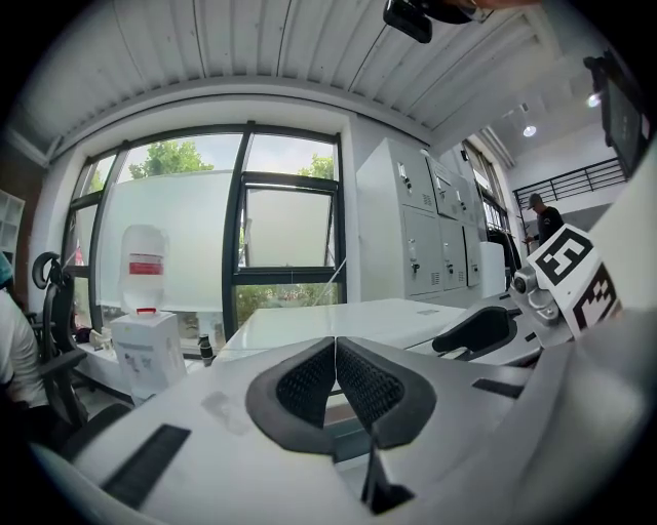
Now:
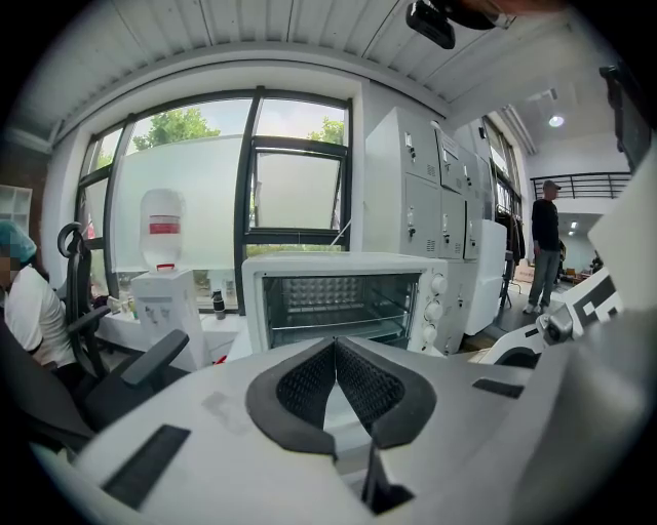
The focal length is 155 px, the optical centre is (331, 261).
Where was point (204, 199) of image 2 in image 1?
[192, 236]
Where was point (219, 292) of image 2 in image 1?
[206, 338]
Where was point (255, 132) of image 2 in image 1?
[245, 168]
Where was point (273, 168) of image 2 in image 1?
[264, 204]
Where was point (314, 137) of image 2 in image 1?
[304, 173]
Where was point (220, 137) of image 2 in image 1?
[212, 172]
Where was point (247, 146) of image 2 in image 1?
[237, 181]
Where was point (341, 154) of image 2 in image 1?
[332, 188]
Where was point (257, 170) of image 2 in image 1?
[247, 207]
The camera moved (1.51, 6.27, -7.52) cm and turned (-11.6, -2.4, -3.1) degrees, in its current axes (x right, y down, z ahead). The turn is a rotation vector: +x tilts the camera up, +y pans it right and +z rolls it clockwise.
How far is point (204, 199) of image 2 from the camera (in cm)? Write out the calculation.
Same point in image 1: (192, 236)
Lens distortion: too large to triangulate
Depth by eye ≈ 101.2 cm
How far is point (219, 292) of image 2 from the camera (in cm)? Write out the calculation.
Same point in image 1: (206, 338)
Lens distortion: too large to triangulate
Depth by eye ≈ 105.9 cm
